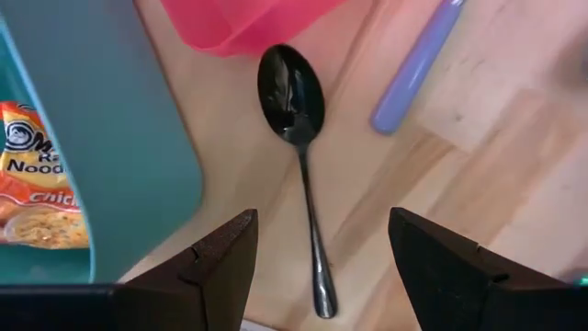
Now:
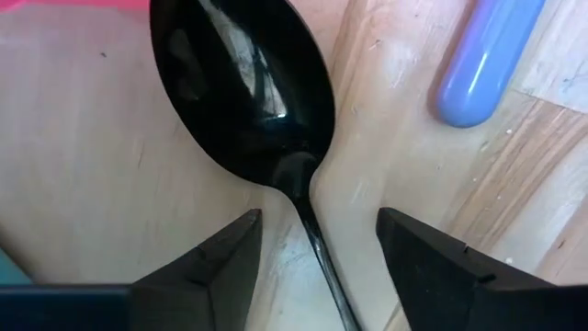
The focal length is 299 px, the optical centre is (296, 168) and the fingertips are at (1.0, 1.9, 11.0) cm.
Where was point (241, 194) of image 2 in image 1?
[274, 149]
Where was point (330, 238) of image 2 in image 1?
[313, 185]
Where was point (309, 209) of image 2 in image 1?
[304, 163]
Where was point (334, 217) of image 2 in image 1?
[316, 169]
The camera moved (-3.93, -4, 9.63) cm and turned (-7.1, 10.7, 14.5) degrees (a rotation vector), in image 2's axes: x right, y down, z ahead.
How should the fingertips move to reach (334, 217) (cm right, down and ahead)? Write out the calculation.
Match in image 1: (316, 169)
Lens distortion: small
With the camera's turn undone = (316, 169) rotated by (7.1, -10.7, -14.5) degrees = (255, 134)
Disparity in y = 134 - 217 = -83 px
Pixels from centre = 134 - 168 = -34 px
Depth = (focal length × move down - pixels from centre × move ahead) / disparity = (299 × (-4) - (-34) × 9.63) / (-83) = (-1196 - (-327.42)) / (-83) = -868.58 / (-83) = 10.5 cm
Right of the camera = (x - centre x) × depth / focal length = (334 - 296) × 10.5 / 299 = 1.3 cm
Down from the camera = (y - centre y) × depth / focal length = (217 - 168) × 10.5 / 299 = 1.7 cm
Offset = (right, down, depth) - fingertips = (1.3, 1.7, 10.5) - (1.0, 1.9, 11.0) = (0.3, -0.2, -0.5) cm
Between the fingers? yes
